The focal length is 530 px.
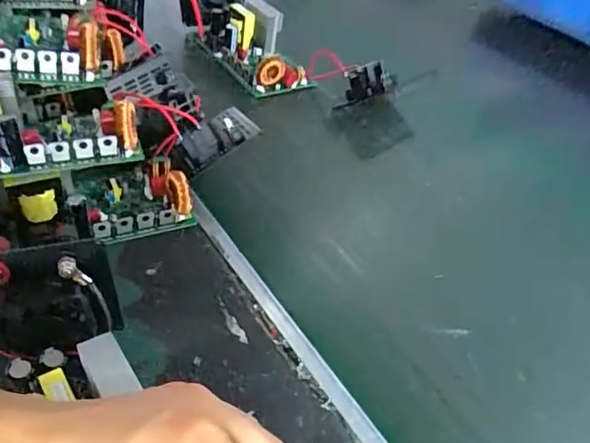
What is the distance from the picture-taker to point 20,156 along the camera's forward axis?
421 mm

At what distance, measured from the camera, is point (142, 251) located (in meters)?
0.459

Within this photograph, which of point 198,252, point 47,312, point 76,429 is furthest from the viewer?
point 198,252

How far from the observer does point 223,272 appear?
45.5 cm

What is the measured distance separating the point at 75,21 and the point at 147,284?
0.266 metres

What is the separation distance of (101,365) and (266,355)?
133 millimetres

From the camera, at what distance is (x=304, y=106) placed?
72.0 centimetres

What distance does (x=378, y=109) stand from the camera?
0.706 m

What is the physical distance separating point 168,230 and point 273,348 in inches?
6.10

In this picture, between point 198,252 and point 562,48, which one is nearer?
point 198,252

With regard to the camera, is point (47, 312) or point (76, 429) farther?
point (47, 312)

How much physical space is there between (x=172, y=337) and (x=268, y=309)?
0.274 ft

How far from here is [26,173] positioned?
42.5cm

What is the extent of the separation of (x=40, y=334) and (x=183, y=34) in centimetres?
63.3

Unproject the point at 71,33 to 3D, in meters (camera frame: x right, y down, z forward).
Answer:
(-0.215, -0.178, 0.510)

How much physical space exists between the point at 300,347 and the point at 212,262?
0.357 feet

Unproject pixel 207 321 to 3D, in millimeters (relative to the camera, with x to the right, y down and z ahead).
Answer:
(-70, 80, 412)

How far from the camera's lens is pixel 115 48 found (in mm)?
551

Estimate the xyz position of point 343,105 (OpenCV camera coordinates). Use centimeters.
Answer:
(5.3, -14.0, 70.9)

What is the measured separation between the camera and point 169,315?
41.2cm

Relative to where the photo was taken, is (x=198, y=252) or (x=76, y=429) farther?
(x=198, y=252)

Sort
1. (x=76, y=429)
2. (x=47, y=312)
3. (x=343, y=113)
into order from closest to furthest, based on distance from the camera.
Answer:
1. (x=76, y=429)
2. (x=47, y=312)
3. (x=343, y=113)

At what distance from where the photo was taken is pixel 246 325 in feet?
1.369
